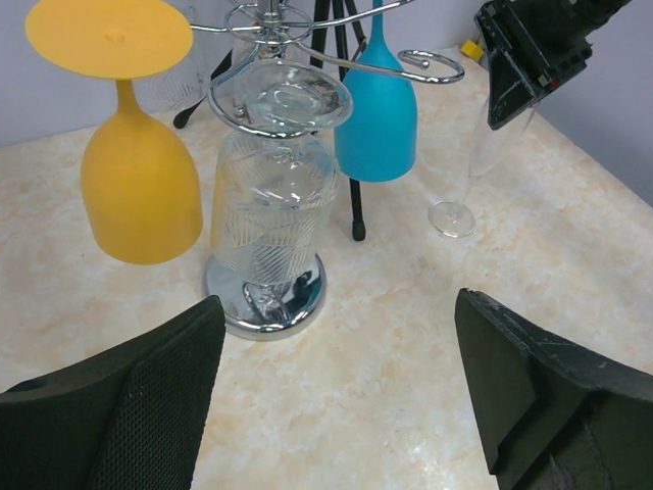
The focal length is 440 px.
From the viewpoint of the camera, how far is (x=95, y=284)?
1.693 ft

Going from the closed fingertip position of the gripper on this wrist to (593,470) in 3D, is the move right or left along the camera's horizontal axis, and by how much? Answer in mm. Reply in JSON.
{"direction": "right", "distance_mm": 37}

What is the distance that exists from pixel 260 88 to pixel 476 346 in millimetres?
151

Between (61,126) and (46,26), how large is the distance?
0.51 metres

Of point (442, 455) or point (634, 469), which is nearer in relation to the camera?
point (634, 469)

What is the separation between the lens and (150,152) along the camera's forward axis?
27.6 centimetres

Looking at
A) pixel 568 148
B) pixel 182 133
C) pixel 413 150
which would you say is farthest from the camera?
pixel 568 148

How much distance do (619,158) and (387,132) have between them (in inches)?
25.47

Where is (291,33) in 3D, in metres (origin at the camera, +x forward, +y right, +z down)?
(0.286, -0.023, -0.137)

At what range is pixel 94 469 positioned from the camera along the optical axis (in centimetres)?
7.2

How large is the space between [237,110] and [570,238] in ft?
1.97

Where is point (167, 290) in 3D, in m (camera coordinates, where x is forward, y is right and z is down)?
(0.521, -0.184, 0.053)

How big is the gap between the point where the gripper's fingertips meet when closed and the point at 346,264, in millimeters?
421

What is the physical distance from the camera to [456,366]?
50.1 cm

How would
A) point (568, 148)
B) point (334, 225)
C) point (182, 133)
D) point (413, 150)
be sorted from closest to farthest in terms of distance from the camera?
1. point (413, 150)
2. point (334, 225)
3. point (182, 133)
4. point (568, 148)

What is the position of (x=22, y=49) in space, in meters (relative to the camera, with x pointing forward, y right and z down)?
(0.558, -0.377, -0.243)

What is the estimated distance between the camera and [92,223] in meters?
0.32

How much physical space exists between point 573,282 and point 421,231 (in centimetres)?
22.1

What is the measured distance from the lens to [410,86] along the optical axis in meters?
0.38

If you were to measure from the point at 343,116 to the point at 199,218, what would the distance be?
17.9cm

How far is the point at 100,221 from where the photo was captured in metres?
0.30

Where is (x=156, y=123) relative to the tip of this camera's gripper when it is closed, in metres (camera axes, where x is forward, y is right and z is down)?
(0.134, -0.114, -0.097)

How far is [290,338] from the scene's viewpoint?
50.1 centimetres

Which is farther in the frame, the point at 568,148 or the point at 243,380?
the point at 568,148

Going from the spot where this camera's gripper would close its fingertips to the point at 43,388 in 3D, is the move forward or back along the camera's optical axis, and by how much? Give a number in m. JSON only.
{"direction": "back", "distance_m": 0.076}

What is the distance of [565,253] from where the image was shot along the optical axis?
62.1 centimetres

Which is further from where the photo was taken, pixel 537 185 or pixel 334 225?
pixel 537 185
